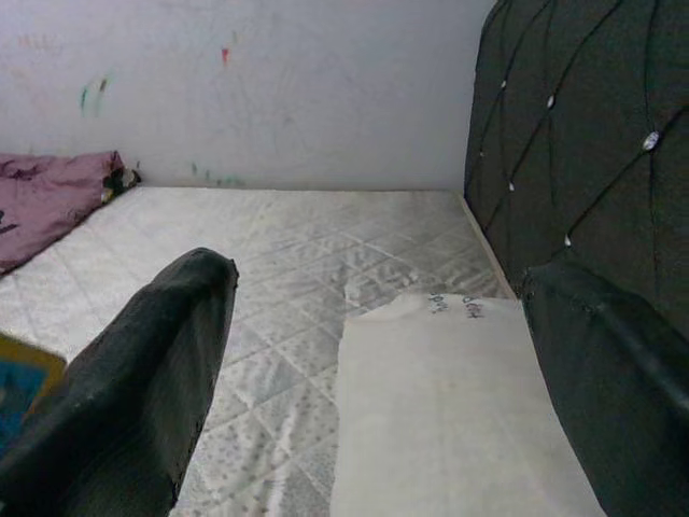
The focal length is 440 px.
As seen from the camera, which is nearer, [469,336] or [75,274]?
[469,336]

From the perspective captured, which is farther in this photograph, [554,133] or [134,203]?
[134,203]

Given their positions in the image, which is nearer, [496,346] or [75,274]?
[496,346]

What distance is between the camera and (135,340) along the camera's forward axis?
0.062 metres

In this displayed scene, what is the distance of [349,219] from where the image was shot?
1.166 meters

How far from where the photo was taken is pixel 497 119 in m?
0.971

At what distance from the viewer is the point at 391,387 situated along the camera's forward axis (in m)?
0.457

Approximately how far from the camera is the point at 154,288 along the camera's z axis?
0.244 feet

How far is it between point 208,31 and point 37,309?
33.26 inches

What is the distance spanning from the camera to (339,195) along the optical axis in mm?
1315

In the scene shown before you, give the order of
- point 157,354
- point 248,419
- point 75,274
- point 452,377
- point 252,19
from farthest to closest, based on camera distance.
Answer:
point 252,19 > point 75,274 > point 248,419 > point 452,377 > point 157,354

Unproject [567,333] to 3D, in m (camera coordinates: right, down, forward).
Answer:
(0.043, 0.015, 0.084)

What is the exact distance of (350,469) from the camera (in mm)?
411

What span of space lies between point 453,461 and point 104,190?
4.219ft

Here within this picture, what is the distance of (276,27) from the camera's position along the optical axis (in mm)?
1192

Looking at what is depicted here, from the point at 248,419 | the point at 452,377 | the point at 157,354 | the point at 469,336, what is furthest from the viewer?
the point at 248,419

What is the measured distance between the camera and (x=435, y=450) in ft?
1.205

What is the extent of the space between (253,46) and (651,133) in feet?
3.473

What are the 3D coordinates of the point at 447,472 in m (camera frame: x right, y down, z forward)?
(0.081, 0.171, 0.346)

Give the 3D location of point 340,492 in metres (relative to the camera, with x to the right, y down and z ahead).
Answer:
(-0.004, 0.219, 0.405)

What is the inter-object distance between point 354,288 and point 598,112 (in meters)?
0.506

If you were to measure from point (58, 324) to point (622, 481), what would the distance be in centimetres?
89.9

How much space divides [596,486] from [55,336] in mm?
866
